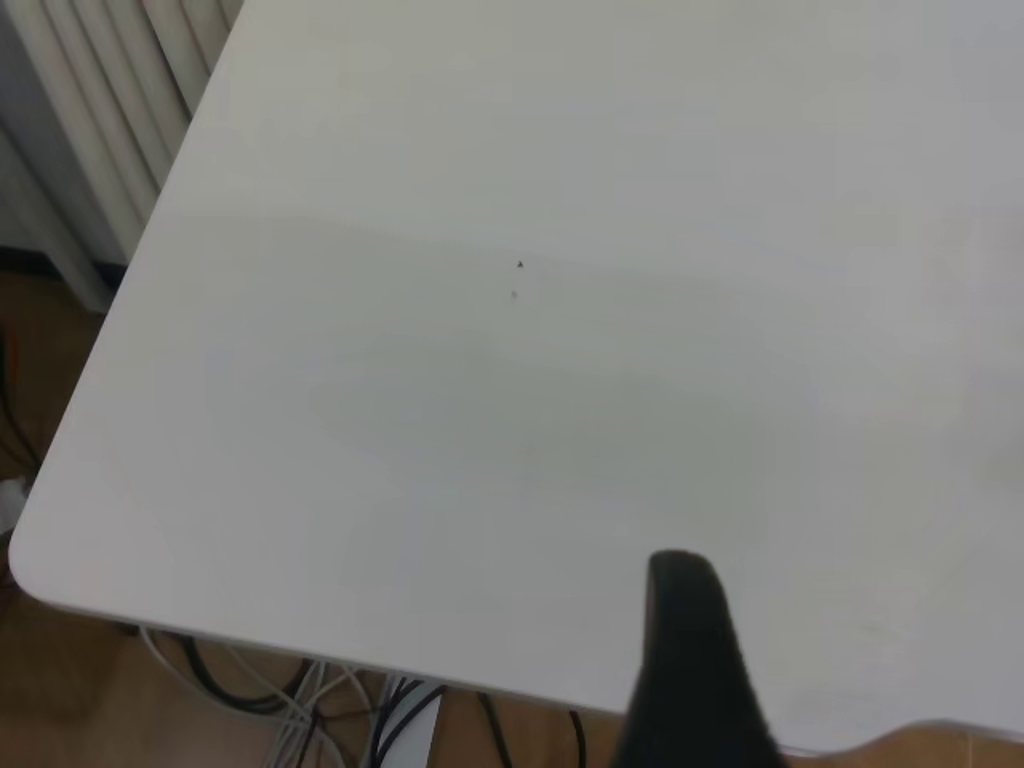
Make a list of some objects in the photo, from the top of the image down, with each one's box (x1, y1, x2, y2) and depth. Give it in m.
- white radiator: [3, 0, 242, 258], 0.889 m
- black cable: [176, 635, 310, 715], 1.393 m

